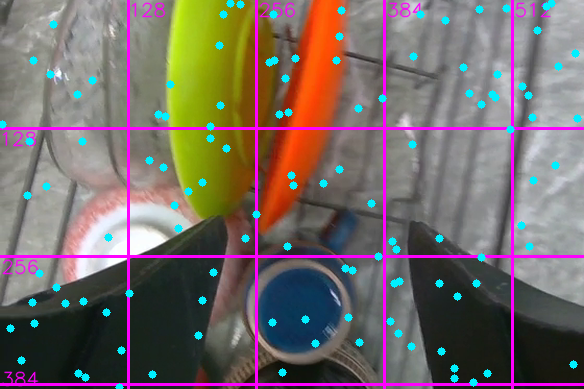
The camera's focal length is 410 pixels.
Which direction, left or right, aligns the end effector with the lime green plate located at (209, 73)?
Left
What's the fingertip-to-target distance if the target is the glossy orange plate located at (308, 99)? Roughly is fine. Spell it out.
Five centimetres
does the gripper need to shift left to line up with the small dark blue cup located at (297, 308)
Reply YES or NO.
YES
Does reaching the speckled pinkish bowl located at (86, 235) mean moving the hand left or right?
Left
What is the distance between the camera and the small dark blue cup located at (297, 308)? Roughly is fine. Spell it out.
Twenty centimetres
